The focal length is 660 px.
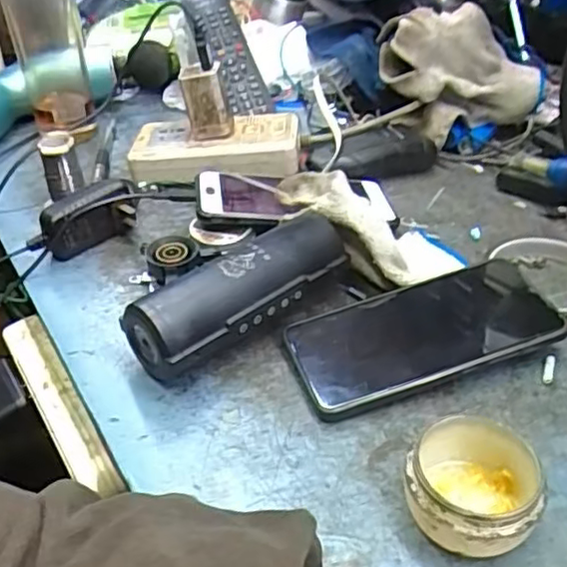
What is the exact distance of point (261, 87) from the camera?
0.678 metres

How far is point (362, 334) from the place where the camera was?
0.412 metres

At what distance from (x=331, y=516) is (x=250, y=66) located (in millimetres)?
476

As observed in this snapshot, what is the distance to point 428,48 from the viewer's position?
0.575m

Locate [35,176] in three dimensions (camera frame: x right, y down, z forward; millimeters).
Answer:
(-231, -100, 610)

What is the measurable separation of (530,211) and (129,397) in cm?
35.5

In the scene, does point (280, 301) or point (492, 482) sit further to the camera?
point (280, 301)

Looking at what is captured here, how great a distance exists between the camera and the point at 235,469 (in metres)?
0.354

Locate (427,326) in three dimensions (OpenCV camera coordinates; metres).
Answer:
(0.089, 0.027, 0.408)

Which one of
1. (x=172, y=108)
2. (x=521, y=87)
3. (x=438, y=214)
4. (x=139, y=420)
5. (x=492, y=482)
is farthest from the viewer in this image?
(x=172, y=108)

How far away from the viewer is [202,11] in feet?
2.223

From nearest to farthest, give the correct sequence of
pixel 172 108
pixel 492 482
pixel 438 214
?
1. pixel 492 482
2. pixel 438 214
3. pixel 172 108

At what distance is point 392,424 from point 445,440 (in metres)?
0.045

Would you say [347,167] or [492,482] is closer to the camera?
[492,482]

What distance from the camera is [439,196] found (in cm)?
56.8

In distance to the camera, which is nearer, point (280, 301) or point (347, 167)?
point (280, 301)

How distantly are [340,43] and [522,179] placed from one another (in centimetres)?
23.9

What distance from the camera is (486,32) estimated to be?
0.597 m

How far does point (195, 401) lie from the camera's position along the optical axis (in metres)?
0.392

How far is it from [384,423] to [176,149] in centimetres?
32.2

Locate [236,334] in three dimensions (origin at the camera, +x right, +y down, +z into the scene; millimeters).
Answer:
(-29, 31, 399)

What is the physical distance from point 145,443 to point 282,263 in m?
0.140

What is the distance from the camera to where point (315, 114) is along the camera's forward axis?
0.631 meters
